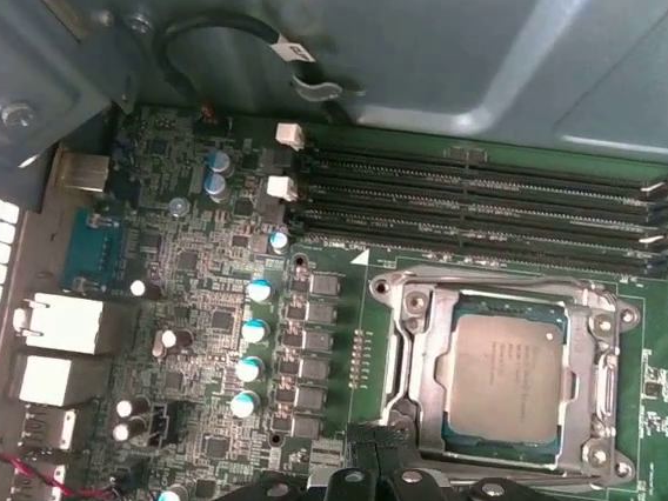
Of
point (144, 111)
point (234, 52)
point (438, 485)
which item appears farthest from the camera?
point (144, 111)

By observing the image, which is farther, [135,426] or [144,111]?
[144,111]

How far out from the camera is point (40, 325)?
15.0 cm

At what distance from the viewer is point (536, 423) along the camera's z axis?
16.2 cm

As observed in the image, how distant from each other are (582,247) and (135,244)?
17.5cm

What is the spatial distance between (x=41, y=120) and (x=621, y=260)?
201 mm

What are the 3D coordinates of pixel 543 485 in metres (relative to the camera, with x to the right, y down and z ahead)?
(0.076, 0.084, 0.161)

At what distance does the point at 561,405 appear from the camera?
16.4 centimetres

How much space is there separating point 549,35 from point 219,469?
0.584 feet

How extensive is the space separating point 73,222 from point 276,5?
0.352 ft

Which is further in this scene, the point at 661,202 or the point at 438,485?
the point at 661,202

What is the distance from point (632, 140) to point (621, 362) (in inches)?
3.37

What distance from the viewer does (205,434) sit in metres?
0.172

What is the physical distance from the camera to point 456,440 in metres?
0.165

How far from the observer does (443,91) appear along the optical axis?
0.168 meters

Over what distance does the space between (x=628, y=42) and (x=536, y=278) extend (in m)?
0.085

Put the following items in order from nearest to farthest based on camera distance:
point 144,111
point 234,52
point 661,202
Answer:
1. point 234,52
2. point 661,202
3. point 144,111

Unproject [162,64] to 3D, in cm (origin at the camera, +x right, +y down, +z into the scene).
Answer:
(-5.4, -5.9, 15.1)

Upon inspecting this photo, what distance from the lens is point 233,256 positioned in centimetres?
18.3

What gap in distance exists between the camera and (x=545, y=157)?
0.610 ft

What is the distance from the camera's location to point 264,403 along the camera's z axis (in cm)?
17.3

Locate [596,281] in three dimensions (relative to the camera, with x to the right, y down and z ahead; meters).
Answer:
(0.102, 0.012, 0.177)

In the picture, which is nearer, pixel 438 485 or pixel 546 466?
pixel 438 485
